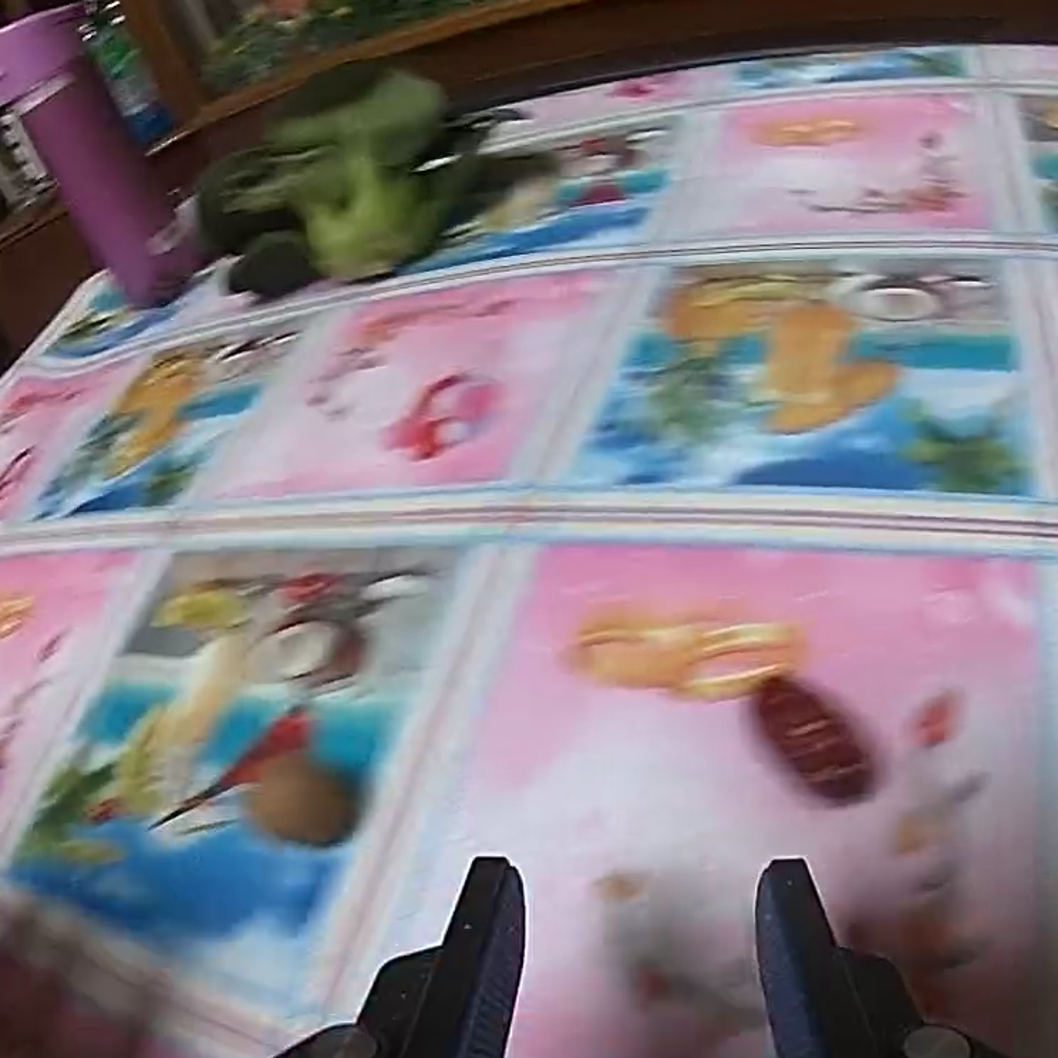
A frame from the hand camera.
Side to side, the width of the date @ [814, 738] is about 1.8 centimeters.
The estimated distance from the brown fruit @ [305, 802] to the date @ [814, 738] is 11.7 centimeters.
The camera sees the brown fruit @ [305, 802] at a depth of 19.4 centimeters.
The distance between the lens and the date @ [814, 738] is 17.3 centimeters.
